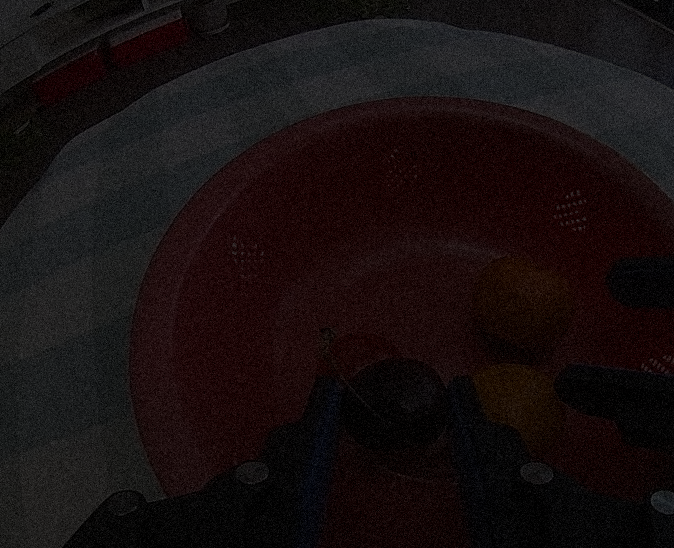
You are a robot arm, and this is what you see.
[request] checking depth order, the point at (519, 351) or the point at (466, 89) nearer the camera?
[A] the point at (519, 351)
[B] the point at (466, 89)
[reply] A
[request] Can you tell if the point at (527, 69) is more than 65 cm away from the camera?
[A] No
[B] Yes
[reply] A
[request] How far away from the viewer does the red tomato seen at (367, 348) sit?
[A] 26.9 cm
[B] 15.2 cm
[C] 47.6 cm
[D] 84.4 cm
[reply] B
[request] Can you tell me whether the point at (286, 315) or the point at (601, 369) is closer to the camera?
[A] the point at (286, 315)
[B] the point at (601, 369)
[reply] B
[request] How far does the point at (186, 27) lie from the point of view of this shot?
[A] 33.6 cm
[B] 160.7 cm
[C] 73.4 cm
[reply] B
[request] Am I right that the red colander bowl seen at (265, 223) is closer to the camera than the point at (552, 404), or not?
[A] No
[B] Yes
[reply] A
